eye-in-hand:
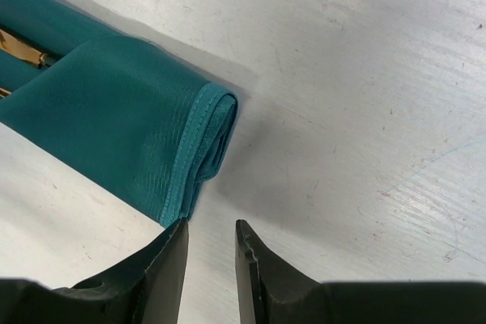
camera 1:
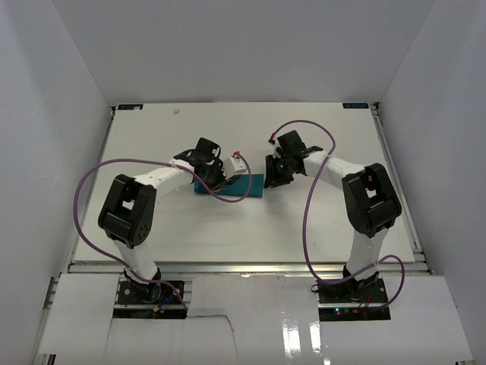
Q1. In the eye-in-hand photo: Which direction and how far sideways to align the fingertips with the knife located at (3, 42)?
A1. 11.1 centimeters to the left

